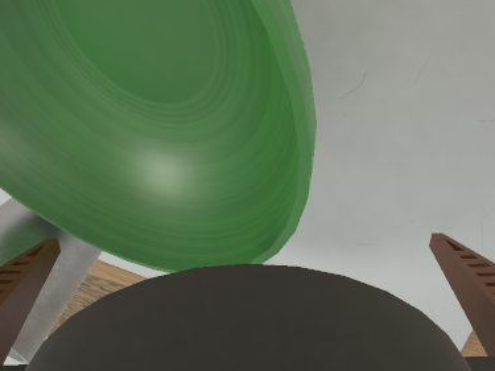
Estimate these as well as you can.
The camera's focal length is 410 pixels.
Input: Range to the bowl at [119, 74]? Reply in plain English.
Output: The distance between the lens and the bowl is 189 mm.
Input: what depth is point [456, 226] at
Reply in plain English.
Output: Relative to the camera, point [456, 226] sits at a depth of 171 mm.
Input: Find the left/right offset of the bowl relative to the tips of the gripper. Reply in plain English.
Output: Measured sideways from the fingers, the position of the bowl is 57 mm left.
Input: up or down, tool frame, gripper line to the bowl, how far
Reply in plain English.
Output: In end-effector coordinates, the vertical delta from the gripper's pointing axis to the bowl is 24 mm up.
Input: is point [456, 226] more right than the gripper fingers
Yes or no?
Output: Yes
